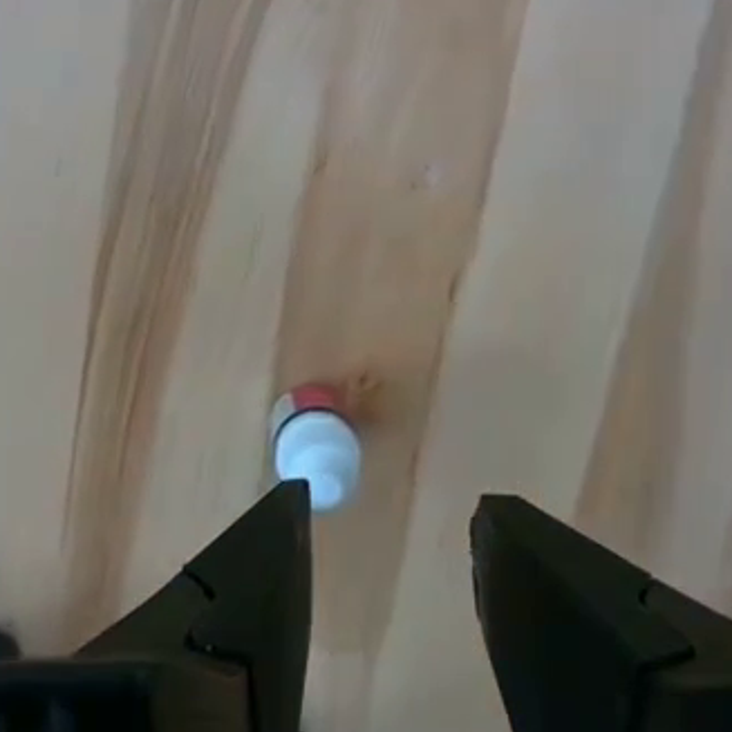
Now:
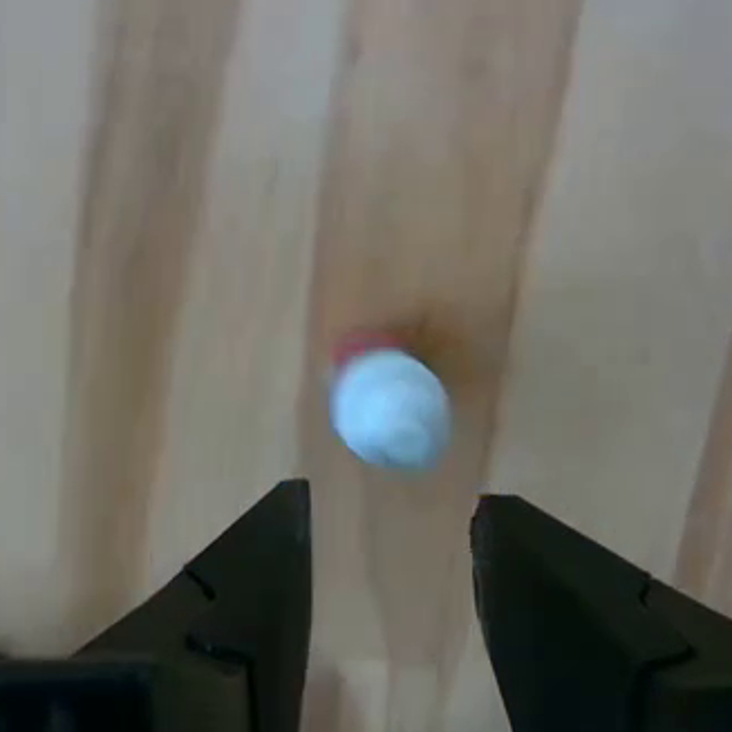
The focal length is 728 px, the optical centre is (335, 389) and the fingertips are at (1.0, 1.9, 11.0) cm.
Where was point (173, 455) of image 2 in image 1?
[161, 474]
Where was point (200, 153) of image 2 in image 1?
[193, 238]
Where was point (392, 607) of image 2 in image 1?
[333, 607]
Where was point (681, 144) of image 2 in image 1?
[573, 245]
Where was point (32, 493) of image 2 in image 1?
[40, 504]
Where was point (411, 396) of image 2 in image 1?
[332, 455]
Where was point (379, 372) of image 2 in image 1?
[311, 433]
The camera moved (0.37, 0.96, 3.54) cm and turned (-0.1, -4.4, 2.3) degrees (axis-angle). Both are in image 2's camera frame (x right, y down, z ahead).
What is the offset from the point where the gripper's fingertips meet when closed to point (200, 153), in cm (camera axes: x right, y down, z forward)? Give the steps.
Match in image 1: (193, 238)
Lens distortion: small
Without the rotation = (193, 238) rotated by (0.1, 4.4, -2.3) degrees = (244, 243)
Disparity in y = 243 - 153 = 90 px
Pixels from centre = 243 - 389 = -146 px
Depth = (focal length × move down - pixels from centre × move ahead) / disparity = (728 × 0.96 - (-146) × 3.54) / 90 = (698.88 - (-516.84)) / 90 = 1215.72 / 90 = 13.5 cm
Right of the camera = (x - centre x) × depth / focal length = (200 - 335) × 13.5 / 728 = -2.5 cm
Down from the camera = (y - centre y) × depth / focal length = (153 - 389) × 13.5 / 728 = -4.4 cm
Offset = (right, down, depth) - fingertips = (-2.5, -4.4, 13.5) - (1.0, 1.9, 11.0) = (-3.5, -6.3, 2.5) cm
Is that point where the fingertips would close? no
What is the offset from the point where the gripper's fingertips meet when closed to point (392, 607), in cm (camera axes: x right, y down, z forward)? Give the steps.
Match in image 1: (333, 607)
Lens distortion: small
Without the rotation = (333, 607) rotated by (0.1, 4.4, -2.3) degrees = (398, 605)
Disparity in x = 398 - 392 = 6 px, too small to triangulate
Estimated depth ≈ 15.7 cm
Right of the camera = (x - centre x) × depth / focal length = (392 - 335) × 15.7 / 728 = 1.2 cm
Down from the camera = (y - centre y) × depth / focal length = (607 - 389) × 15.7 / 728 = 4.7 cm
Offset = (right, down, depth) - fingertips = (1.2, 4.7, 15.7) - (1.0, 1.9, 11.0) = (0.2, 2.8, 4.7) cm
Is that point where the fingertips would close? no
